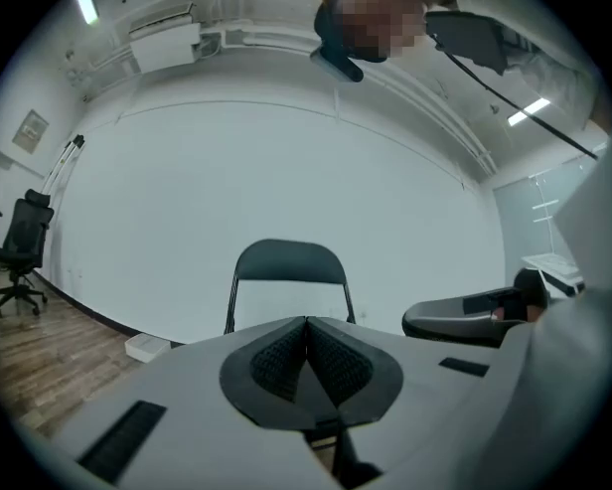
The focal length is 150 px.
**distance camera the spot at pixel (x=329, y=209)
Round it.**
105 cm

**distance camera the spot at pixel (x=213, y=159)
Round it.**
88 cm

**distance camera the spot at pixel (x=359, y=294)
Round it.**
103 cm

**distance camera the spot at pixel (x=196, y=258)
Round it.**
81 cm

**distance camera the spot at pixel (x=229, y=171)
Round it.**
91 cm

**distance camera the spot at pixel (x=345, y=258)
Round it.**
104 cm

